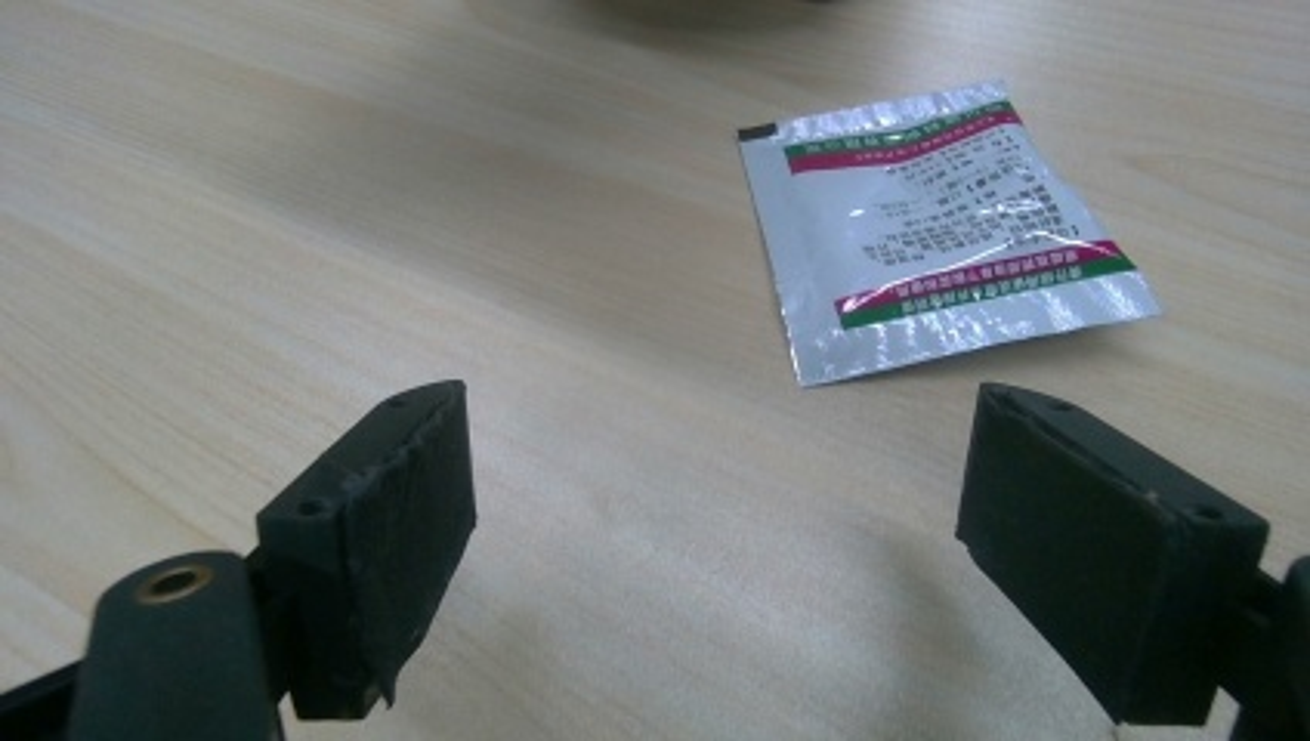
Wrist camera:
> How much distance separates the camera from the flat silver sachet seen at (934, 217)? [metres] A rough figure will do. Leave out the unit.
0.15
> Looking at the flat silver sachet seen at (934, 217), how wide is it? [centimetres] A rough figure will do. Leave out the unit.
6
